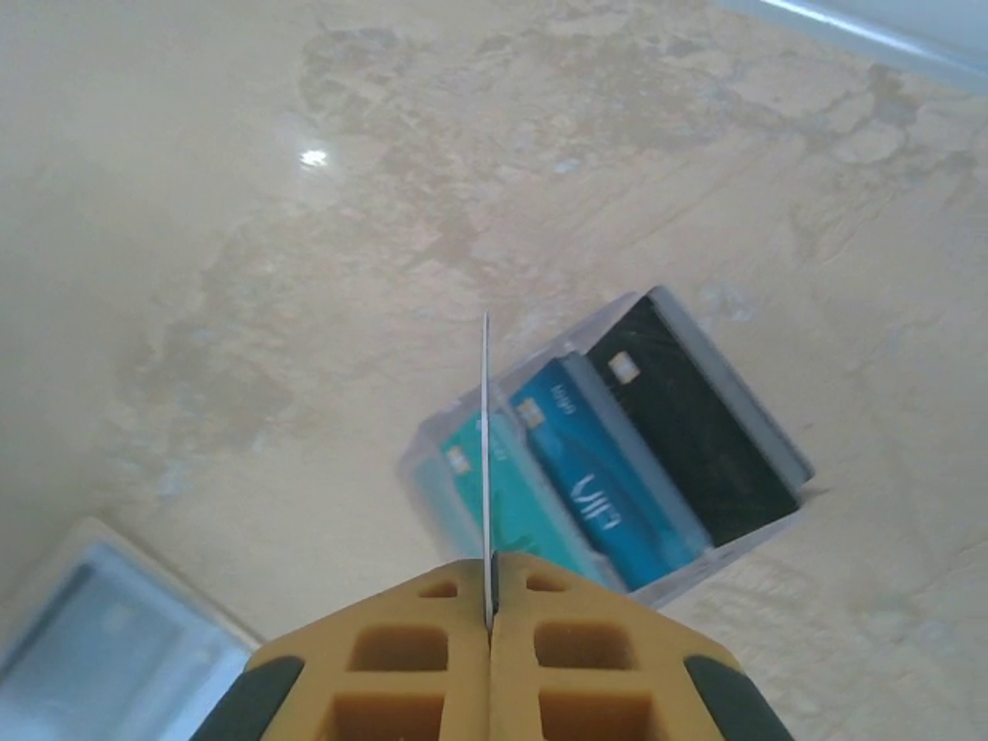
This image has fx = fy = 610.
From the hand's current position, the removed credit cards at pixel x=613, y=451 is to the right.
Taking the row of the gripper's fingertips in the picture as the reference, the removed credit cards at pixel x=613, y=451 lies above it.
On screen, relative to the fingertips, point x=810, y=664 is lower.
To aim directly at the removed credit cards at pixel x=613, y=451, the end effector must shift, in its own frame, down.
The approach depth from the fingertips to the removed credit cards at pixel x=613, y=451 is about 4.6 inches.
